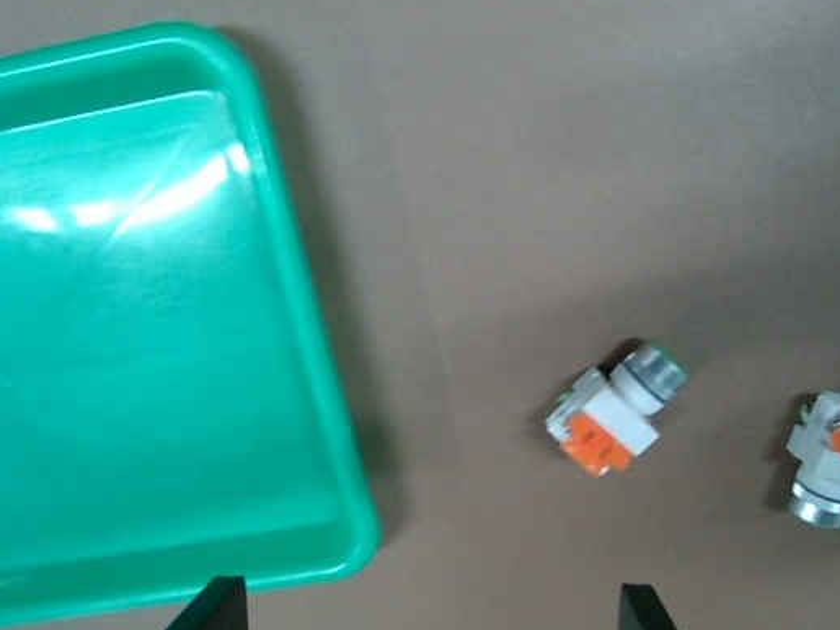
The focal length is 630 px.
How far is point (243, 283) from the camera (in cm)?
28.8
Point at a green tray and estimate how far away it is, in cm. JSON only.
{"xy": [150, 443], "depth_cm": 31.7}
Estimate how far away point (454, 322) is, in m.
0.296
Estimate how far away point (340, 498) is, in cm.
32.9
